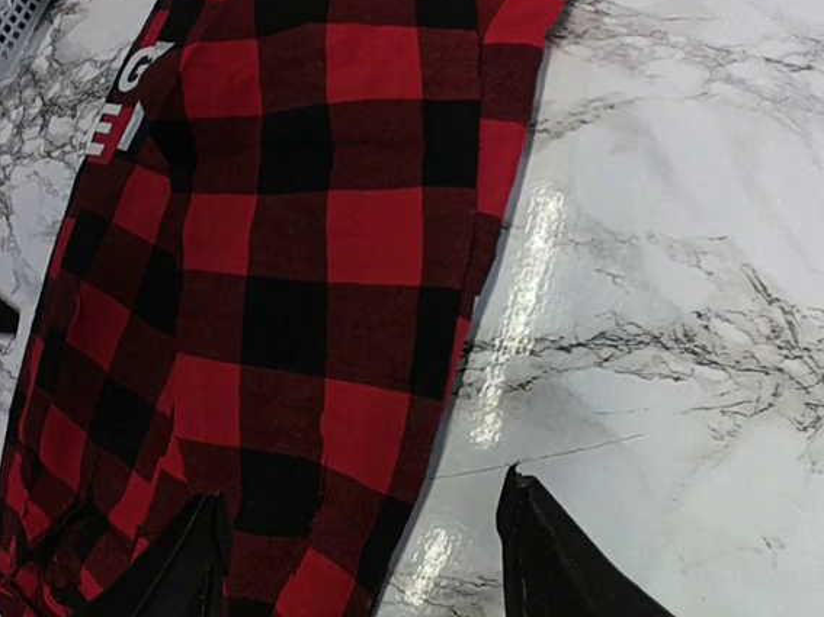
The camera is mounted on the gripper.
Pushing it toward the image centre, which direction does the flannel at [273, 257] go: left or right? right
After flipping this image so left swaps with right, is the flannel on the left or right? right
